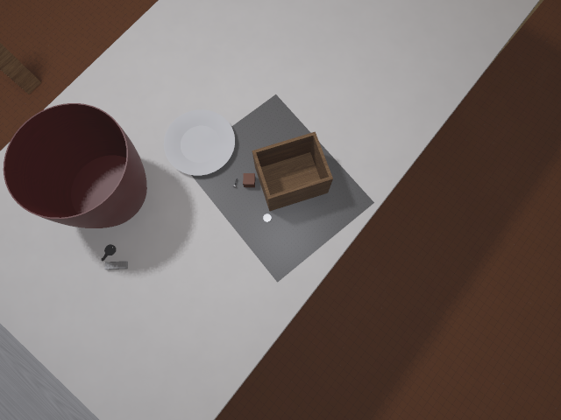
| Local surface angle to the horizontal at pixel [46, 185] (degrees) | 80 |
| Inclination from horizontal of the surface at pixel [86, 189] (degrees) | 0 |
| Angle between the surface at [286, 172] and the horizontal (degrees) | 0 |
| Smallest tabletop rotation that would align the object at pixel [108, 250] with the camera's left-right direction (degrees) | 55 |
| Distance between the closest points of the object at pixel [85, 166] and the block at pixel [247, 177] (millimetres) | 235 |
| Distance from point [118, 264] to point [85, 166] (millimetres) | 280 |
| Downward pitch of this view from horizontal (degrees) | 75 |
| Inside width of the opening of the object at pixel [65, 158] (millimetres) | 249 |
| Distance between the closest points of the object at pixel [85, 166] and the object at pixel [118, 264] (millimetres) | 83 |
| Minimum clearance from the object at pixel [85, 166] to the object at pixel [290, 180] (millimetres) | 256 |
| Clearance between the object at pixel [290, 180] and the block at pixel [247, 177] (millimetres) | 7 |
